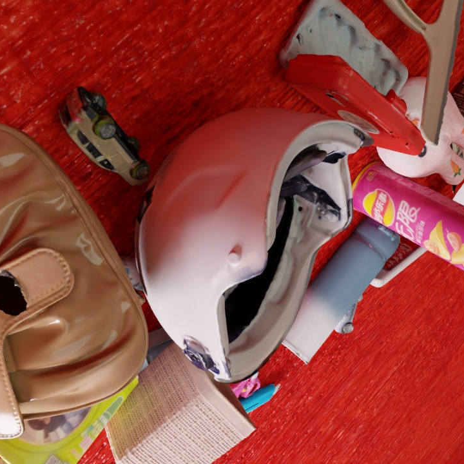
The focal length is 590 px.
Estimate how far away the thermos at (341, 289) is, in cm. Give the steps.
Edge pixels: (376, 222), (301, 359)
True span across the view ≈ 21.4 cm
Span in pixels = √((376 - 301)² + (359 - 222)²) = 156 px
Depth = focal length × true span / span in pixels = 590 × 21.4 / 156 = 80.9 cm
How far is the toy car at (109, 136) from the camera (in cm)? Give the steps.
Edge pixels: (69, 94), (140, 184)
True span across the view ≈ 8.9 cm
Span in pixels = √((140 - 69)² + (184 - 94)²) = 115 px
Depth = focal length × true span / span in pixels = 590 × 8.9 / 115 = 45.7 cm
